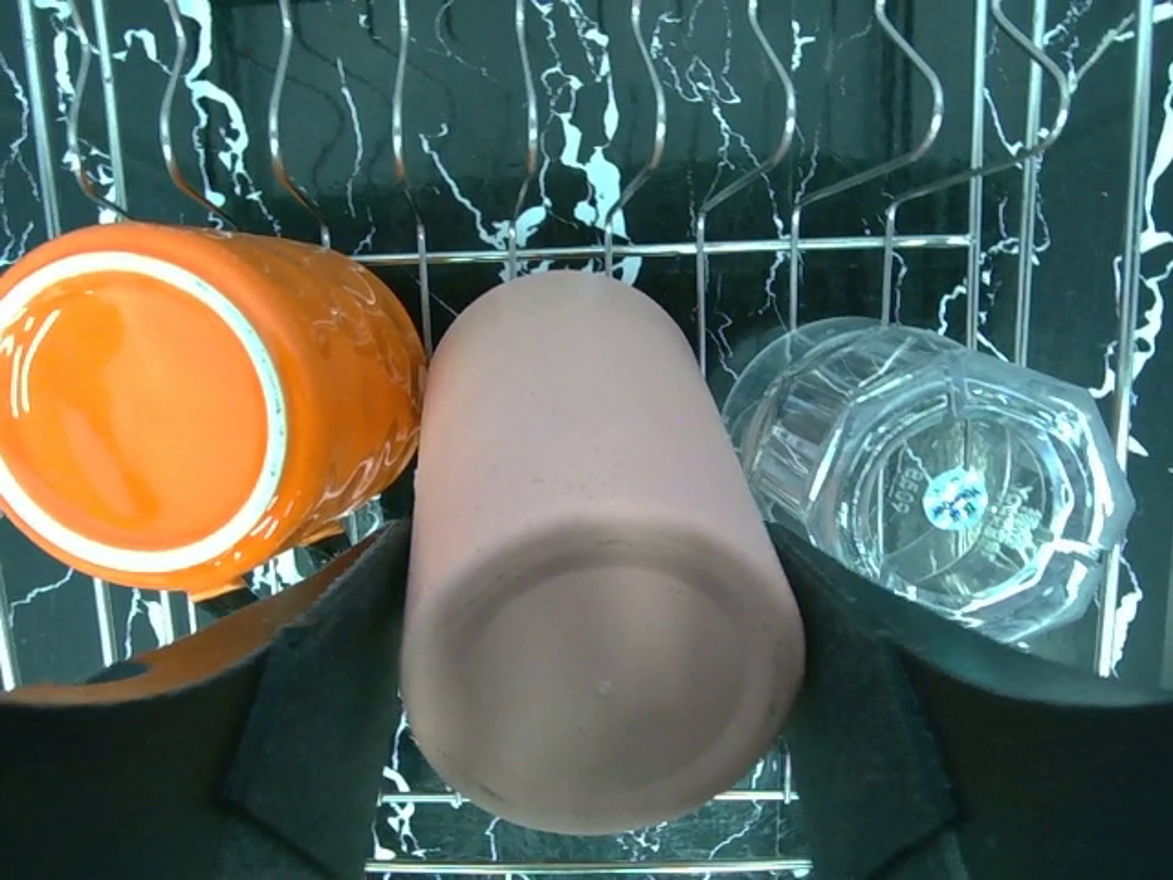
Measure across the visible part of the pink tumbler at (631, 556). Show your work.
Real span: about 5.7 cm
Edges: (413, 540), (779, 568)
Apparent span = sqrt((779 - 413)^2 + (568 - 540)^2) = 367 px
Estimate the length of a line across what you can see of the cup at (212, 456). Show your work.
Real span: about 8.1 cm
Edges: (212, 231), (212, 594)
Apparent span = 594 - 231 = 363 px
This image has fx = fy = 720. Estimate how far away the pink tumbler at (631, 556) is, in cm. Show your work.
Depth = focal length * real span / apparent span = 720 * 5.7 / 367 = 11.2 cm
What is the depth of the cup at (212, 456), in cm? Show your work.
Depth = focal length * real span / apparent span = 720 * 8.1 / 363 = 16.1 cm
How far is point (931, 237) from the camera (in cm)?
25.0
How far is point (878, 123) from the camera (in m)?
0.247
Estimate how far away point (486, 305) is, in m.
0.188
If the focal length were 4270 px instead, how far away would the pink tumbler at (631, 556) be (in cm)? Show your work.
Depth = focal length * real span / apparent span = 4270 * 5.7 / 367 = 66.3 cm
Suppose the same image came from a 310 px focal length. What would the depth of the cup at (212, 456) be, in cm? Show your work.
Depth = focal length * real span / apparent span = 310 * 8.1 / 363 = 6.9 cm
